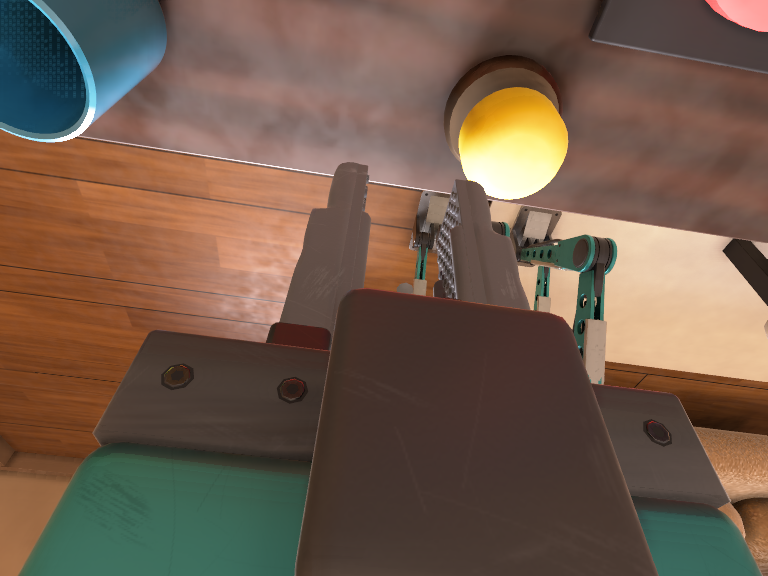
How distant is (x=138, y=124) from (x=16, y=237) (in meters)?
1.48

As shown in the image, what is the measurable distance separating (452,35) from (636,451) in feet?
0.78

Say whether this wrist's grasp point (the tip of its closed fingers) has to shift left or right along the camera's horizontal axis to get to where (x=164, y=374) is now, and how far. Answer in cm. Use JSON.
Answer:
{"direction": "left", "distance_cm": 4.1}

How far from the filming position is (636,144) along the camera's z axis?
280 mm

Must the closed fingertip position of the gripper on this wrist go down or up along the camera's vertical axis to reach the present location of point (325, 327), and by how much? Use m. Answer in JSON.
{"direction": "down", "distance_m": 0.037}

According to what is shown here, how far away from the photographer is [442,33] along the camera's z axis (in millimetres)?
241

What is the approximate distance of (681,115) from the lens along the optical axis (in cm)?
26.6

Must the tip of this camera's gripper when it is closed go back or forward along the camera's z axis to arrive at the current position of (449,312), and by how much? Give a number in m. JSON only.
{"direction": "back", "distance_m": 0.100}

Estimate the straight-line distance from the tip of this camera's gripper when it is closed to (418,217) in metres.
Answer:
1.08

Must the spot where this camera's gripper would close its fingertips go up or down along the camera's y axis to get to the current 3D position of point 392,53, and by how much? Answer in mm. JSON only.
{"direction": "up", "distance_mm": 104}

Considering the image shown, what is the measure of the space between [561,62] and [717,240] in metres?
1.32

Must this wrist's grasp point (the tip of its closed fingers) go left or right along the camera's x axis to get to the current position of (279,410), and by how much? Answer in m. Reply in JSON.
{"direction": "left", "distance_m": 0.023}

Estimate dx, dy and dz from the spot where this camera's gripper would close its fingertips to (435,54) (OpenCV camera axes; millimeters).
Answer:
(22, -104, 93)

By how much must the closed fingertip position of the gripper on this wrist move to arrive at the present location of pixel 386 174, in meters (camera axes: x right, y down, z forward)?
(-0.006, -0.049, 0.147)

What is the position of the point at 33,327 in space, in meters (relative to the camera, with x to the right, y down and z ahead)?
(-1.350, 0.152, 1.683)

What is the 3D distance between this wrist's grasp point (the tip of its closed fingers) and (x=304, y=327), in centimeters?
8.0

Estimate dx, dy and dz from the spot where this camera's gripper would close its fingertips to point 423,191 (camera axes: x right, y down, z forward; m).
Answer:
(0.098, -0.229, 1.016)

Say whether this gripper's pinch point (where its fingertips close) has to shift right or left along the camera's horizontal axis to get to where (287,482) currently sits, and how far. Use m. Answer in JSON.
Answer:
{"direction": "left", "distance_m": 0.020}

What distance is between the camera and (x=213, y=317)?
1.60 m

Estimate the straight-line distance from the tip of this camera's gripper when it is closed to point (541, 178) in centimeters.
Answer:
11.3
